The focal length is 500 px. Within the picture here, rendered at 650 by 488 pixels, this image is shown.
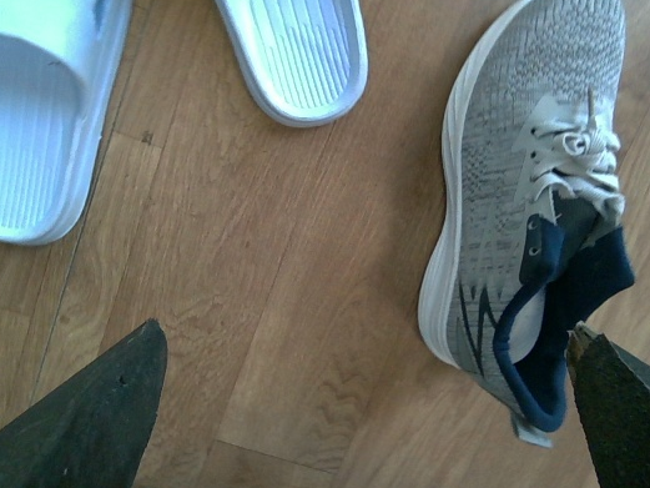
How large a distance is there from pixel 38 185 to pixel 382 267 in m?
0.239

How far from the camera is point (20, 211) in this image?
31.4cm

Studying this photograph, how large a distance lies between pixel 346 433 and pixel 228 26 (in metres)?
0.316

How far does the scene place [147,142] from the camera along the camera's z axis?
332 millimetres

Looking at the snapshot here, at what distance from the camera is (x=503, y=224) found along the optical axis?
29.0cm

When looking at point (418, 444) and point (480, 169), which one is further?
point (418, 444)

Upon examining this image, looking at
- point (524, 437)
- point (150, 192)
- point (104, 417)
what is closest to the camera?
point (104, 417)

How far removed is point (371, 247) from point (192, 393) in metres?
0.178

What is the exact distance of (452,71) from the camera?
33.9cm

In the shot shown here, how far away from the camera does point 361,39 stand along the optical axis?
1.016ft

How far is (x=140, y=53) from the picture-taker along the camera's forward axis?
317 mm

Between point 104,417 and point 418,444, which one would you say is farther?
point 418,444

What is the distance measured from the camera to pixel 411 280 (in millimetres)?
375

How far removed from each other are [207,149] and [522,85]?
204 mm

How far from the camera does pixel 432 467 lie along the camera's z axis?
0.423 meters

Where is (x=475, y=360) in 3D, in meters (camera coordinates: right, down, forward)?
(0.093, 0.072, 0.310)

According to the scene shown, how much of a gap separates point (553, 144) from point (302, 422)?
0.276m

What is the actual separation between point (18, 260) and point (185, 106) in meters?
0.160

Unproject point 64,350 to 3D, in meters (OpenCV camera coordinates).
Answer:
(-0.192, 0.078, 0.364)

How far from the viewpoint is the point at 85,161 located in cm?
31.5

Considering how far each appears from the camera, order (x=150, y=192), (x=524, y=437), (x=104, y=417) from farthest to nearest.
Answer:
(x=150, y=192) > (x=524, y=437) > (x=104, y=417)

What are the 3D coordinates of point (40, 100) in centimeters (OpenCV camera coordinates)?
(-17.7, -8.9, 30.3)

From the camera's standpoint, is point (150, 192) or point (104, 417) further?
point (150, 192)
